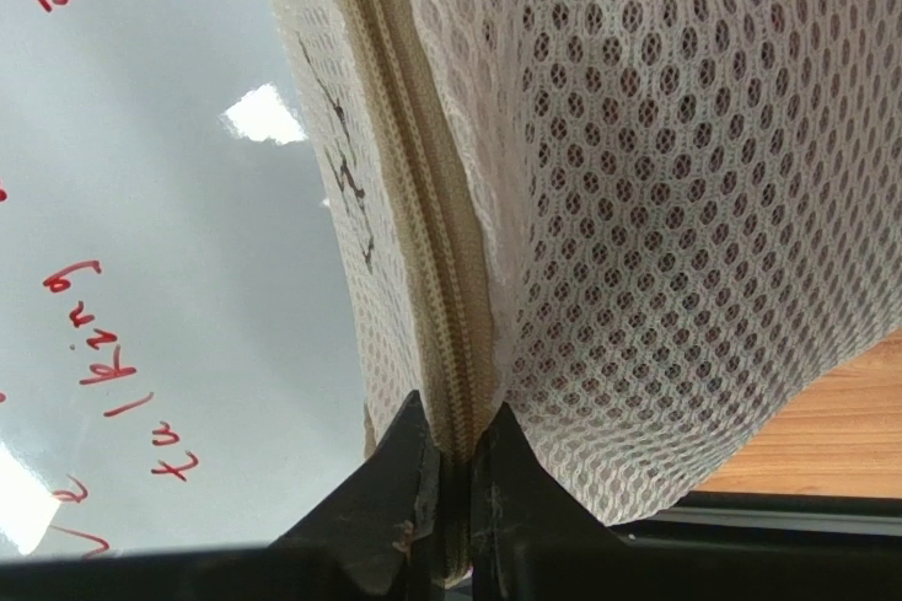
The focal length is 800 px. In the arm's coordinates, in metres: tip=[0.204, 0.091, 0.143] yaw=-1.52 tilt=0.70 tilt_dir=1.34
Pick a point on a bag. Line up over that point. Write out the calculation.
Bag: pixel (676, 80)
Going straight down, the gripper lands at: (755, 137)
Gap right in the picture ~ 0.024 m (measured in the arm's xy plane; from this camera angle, the point appears left of the landing spot)
Gap up in the picture ~ 0.064 m
Picture right, in the arm's axes = (cos(yaw), sin(yaw)) = (cos(-1.52), sin(-1.52)) = (0.051, -0.999)
Picture up, in the arm's axes = (-sin(yaw), cos(yaw)) = (0.999, 0.051)
Move = gap right * picture right + gap up * picture up = 0.024 * (0.051, -0.999) + 0.064 * (0.999, 0.051) = (0.065, -0.021) m
New position = tip + move = (0.204, 0.091) + (0.065, -0.021) = (0.269, 0.070) m
Length of the move = sqrt(0.065**2 + (-0.021)**2) = 0.068 m
Lined up already (within 0.02 m)? 0.068 >= 0.02, so no
